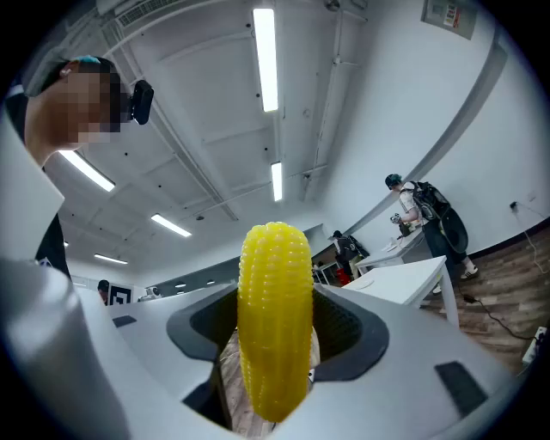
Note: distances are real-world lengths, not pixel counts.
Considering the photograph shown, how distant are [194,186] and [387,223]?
4.33 meters

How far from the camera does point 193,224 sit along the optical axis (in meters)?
4.04

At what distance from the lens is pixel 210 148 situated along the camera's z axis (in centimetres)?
212.0

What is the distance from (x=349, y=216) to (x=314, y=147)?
1.89 meters

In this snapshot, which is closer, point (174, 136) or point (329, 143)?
point (174, 136)

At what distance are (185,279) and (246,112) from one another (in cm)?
767.2

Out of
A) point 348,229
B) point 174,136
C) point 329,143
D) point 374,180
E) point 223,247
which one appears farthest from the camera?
point 223,247

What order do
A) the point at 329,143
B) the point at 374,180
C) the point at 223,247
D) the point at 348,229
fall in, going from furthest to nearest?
the point at 223,247 → the point at 348,229 → the point at 329,143 → the point at 374,180

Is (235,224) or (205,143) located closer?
(205,143)

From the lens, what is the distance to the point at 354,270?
2.82 m

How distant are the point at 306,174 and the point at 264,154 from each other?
3.612 feet

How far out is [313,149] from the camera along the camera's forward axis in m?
2.65

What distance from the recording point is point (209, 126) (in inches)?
68.97

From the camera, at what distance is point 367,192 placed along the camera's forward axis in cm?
220.9

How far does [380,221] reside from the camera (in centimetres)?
225.8

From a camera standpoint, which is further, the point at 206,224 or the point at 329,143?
the point at 206,224

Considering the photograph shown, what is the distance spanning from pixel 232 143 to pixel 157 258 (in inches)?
198.57

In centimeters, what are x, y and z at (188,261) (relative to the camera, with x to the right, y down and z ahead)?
(-303.9, 145.4, 392.8)

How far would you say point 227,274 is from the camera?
6.43m

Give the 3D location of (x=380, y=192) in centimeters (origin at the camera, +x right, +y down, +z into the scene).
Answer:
(185.5, -48.3, 191.4)

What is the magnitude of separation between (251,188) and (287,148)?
146.6 centimetres

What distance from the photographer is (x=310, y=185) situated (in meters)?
3.80

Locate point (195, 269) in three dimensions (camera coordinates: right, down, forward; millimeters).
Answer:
(-2716, 1674, 3840)
